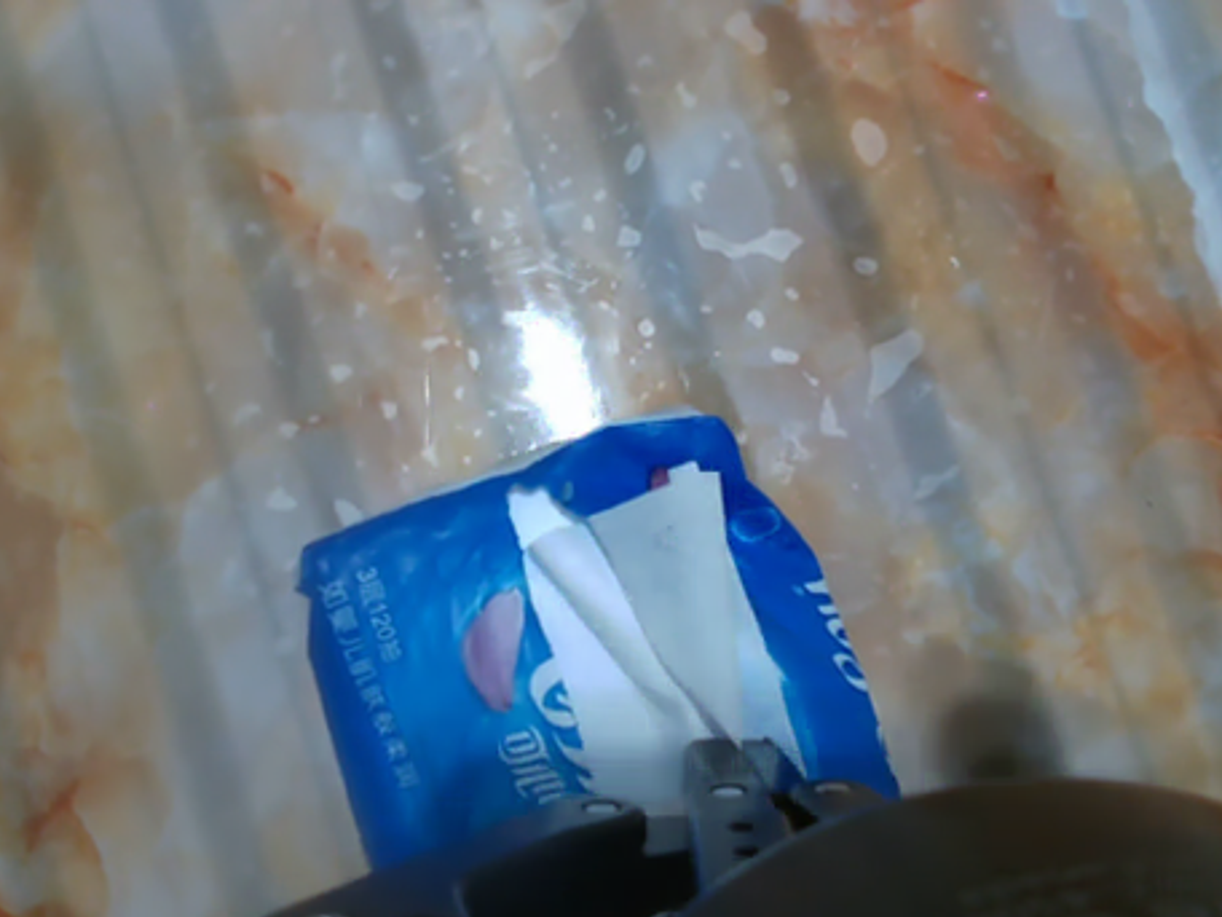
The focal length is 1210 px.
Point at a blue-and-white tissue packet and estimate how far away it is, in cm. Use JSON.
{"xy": [574, 618], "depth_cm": 21.5}
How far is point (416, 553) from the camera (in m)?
0.23
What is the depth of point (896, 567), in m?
0.28
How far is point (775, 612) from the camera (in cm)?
24.0
